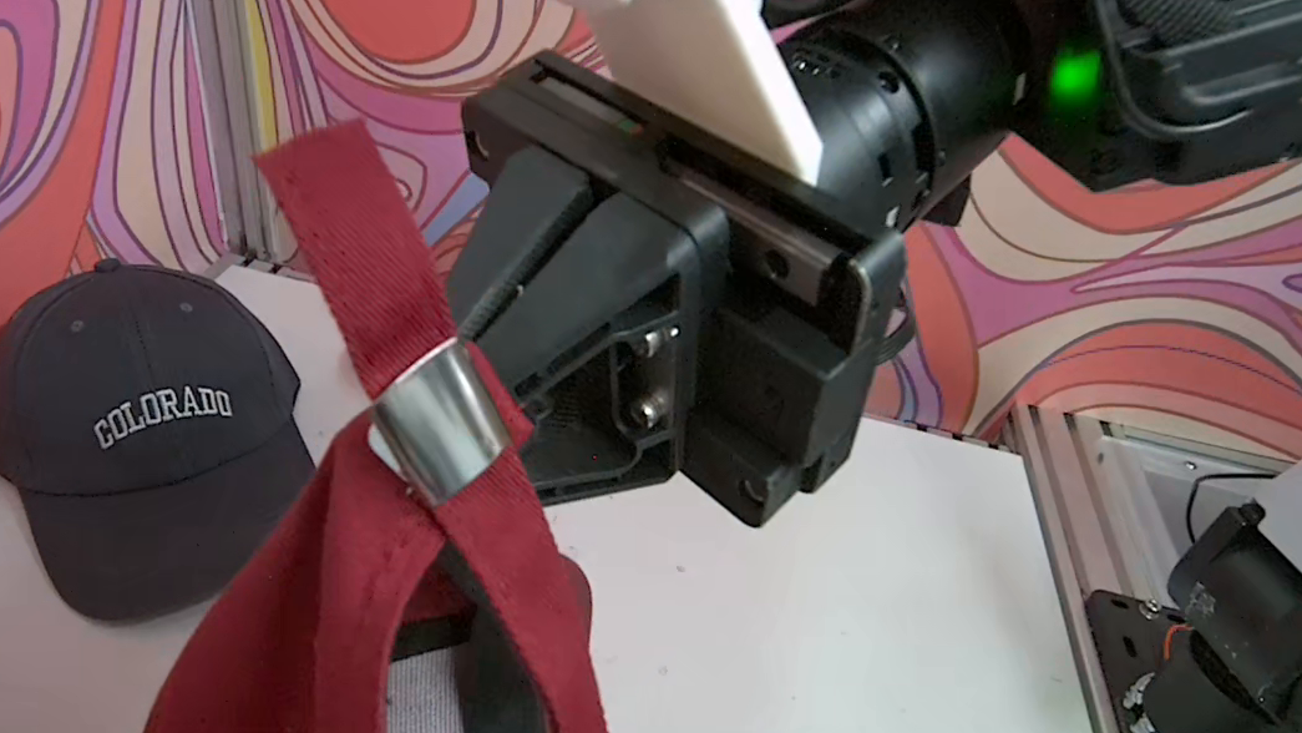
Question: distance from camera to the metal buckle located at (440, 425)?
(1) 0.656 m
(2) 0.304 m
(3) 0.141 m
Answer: 3

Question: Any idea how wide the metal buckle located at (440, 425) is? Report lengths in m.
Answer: 0.020 m

